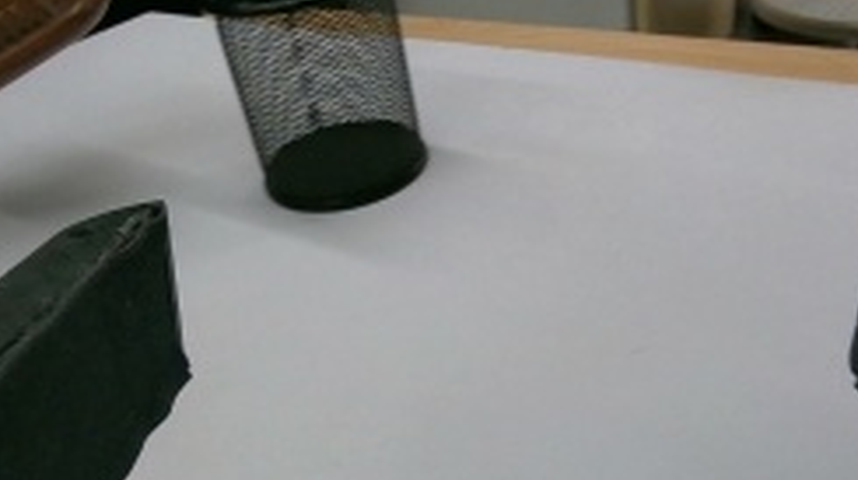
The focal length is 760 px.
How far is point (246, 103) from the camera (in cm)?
34.3
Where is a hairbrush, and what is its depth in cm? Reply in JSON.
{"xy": [22, 8], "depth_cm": 35.6}
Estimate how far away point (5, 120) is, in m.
0.529
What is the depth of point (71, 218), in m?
0.382
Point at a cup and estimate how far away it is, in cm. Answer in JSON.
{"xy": [306, 8], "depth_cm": 30.2}
